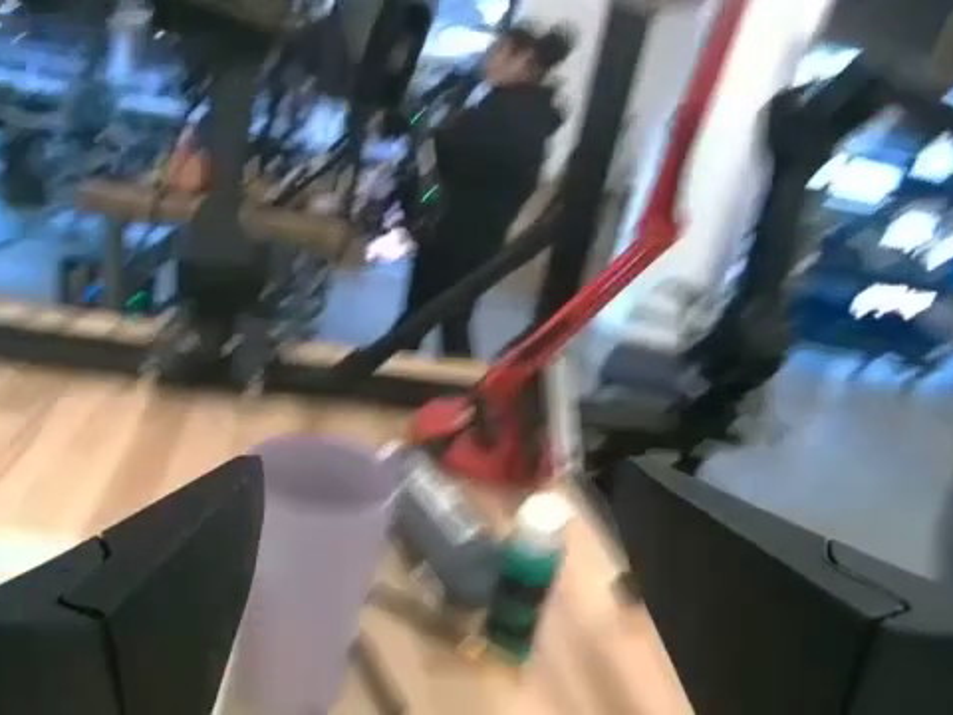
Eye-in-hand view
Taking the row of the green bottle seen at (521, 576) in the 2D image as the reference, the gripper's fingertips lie above it.
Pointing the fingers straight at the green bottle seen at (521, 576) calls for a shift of 6 cm right and 18 cm down.
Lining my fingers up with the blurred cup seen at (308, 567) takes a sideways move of 5 cm left.
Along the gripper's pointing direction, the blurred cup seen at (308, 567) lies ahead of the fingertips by 14 cm.
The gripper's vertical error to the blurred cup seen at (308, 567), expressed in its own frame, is 12 cm down.
